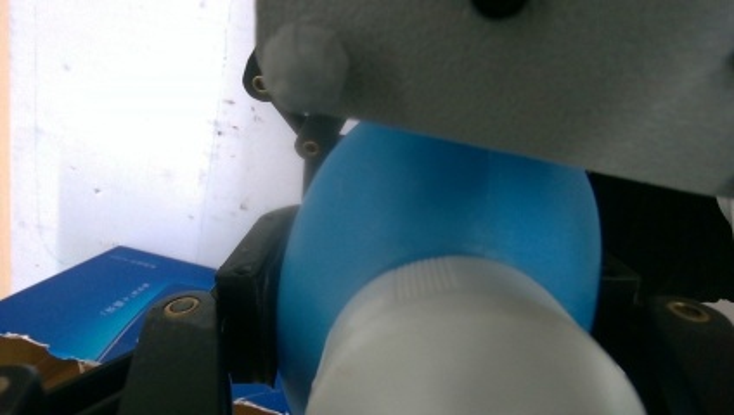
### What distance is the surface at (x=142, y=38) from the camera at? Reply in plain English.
The surface at (x=142, y=38) is at a depth of 0.345 m.

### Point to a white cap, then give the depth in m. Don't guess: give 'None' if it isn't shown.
(x=468, y=329), 0.049 m

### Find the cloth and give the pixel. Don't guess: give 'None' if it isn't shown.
None

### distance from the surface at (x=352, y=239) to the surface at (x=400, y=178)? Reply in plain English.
The surface at (x=352, y=239) and the surface at (x=400, y=178) are 0.014 m apart.

